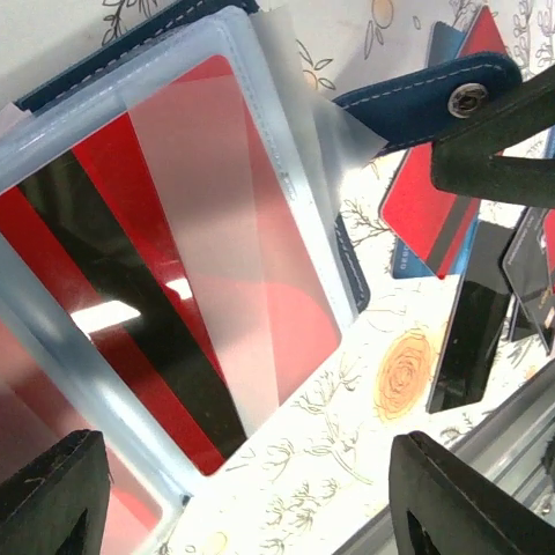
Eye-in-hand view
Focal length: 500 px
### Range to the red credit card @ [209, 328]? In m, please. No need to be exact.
approx. 0.11 metres

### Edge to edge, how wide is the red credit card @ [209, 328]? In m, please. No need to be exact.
approx. 0.05 metres

